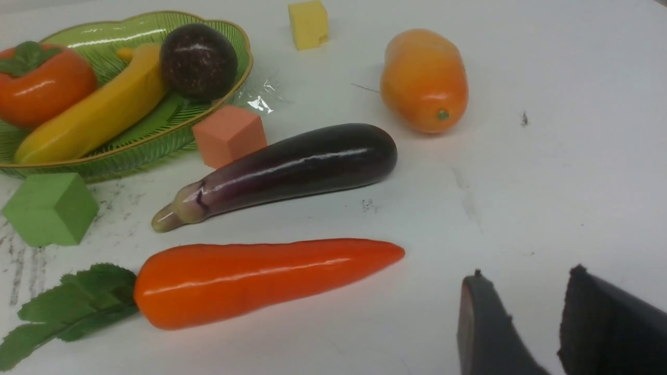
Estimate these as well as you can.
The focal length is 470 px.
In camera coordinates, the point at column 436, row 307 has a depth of 25.9 cm.
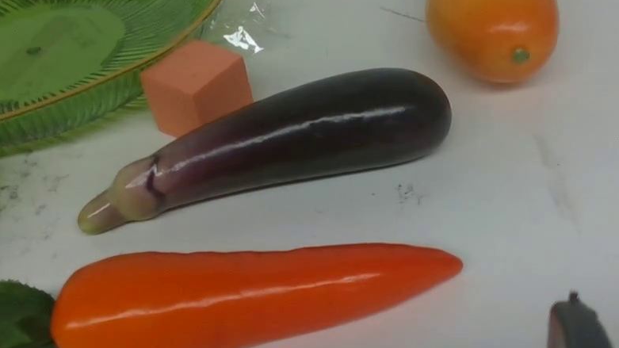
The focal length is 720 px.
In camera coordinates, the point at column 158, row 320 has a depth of 25.2 cm.
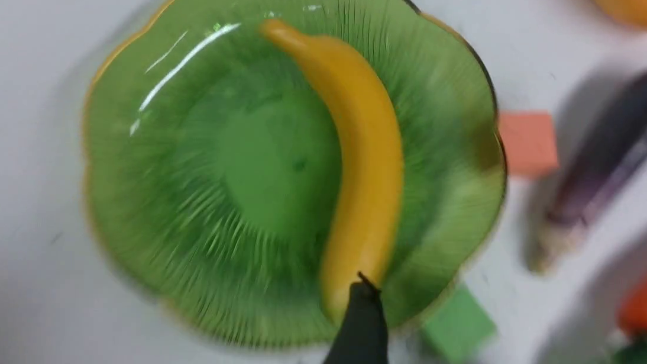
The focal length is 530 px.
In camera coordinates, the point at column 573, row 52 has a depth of 41.5 cm.
